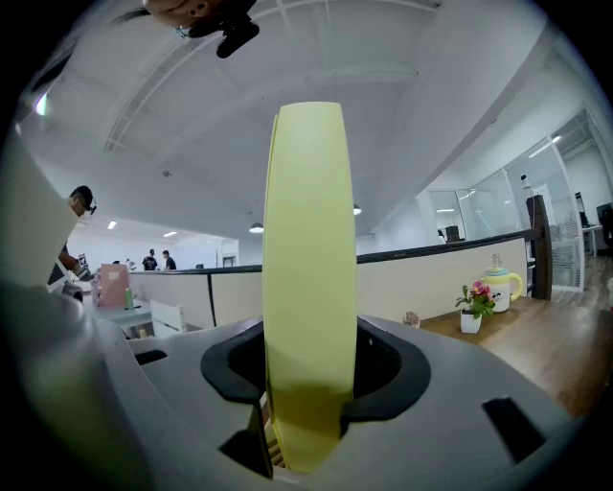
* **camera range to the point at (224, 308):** 61.0 cm.
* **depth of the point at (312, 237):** 7.2 cm.
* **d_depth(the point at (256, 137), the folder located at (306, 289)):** 234.5 cm.
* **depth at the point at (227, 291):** 61.4 cm.
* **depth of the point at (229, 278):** 61.8 cm.
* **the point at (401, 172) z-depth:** 278.3 cm.
